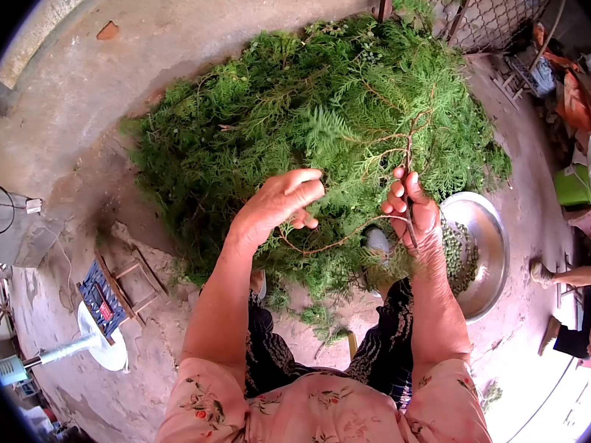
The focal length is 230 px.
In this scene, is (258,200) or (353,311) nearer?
(258,200)

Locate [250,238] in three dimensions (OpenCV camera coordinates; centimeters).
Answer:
(-5.5, 2.1, 27.4)

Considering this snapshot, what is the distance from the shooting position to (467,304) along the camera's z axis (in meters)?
0.644

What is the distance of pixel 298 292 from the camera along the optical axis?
0.747 metres

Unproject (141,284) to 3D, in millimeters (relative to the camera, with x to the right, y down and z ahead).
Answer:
(-650, 263, 768)

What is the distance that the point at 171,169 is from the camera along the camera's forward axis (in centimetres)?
60.8

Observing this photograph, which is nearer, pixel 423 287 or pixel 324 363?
pixel 423 287

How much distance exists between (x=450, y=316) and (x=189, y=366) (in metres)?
0.361

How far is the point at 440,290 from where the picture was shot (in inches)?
10.39

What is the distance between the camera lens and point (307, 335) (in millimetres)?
722

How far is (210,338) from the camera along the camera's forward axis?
0.253 meters

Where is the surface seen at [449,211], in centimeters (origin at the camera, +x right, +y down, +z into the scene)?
(60.2, -4.1, 74.4)

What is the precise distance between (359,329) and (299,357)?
0.245m

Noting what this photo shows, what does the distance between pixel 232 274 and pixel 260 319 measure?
0.161 m

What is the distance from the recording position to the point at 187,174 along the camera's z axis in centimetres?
61.6

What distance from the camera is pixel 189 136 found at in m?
0.570

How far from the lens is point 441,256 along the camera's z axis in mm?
278

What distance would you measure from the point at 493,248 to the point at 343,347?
2.348 feet

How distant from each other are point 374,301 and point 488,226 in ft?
1.854

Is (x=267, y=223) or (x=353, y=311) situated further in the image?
(x=353, y=311)

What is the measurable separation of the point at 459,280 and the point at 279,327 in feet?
2.387
